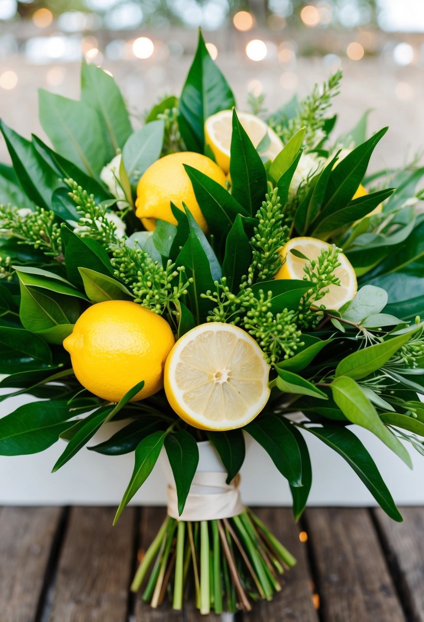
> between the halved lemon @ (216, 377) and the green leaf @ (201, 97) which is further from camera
the green leaf
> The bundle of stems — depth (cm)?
approximately 60 cm
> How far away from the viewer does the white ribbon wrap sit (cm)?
approximately 57 cm
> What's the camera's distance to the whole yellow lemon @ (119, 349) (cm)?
approximately 48 cm
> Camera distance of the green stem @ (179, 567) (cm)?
approximately 59 cm
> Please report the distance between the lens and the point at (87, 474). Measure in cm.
approximately 68 cm
